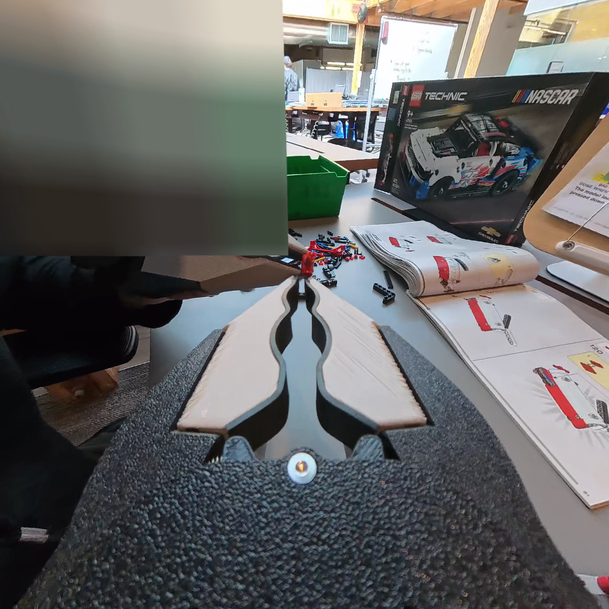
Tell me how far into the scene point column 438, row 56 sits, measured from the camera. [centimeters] About 271 cm.
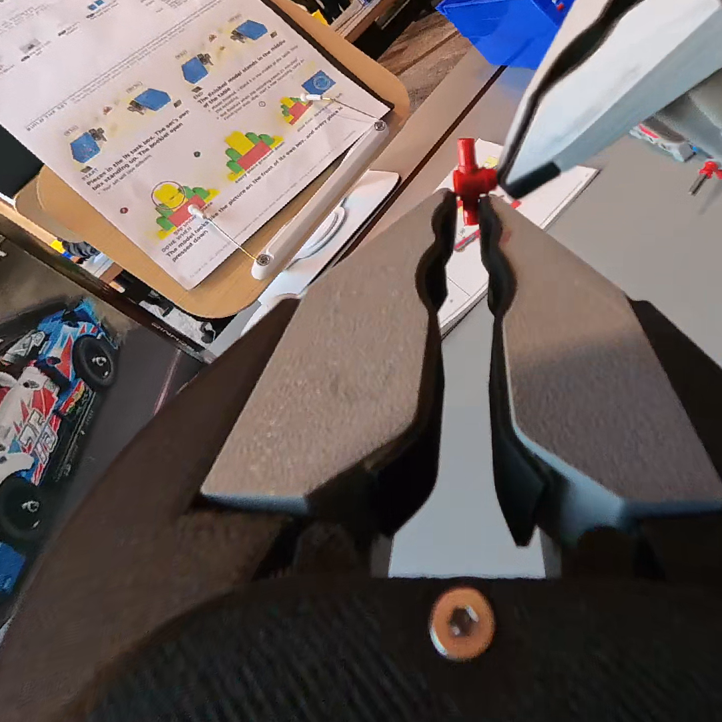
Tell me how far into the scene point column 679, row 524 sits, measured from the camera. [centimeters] About 6 cm.
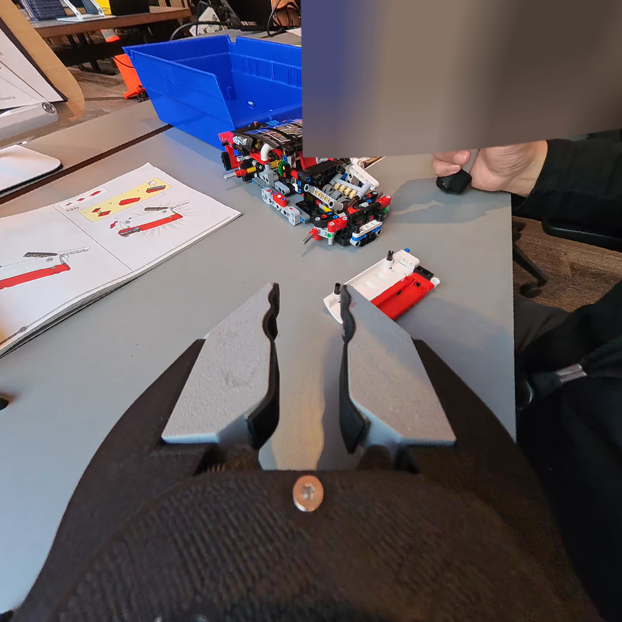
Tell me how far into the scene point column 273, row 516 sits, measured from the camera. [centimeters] About 5 cm.
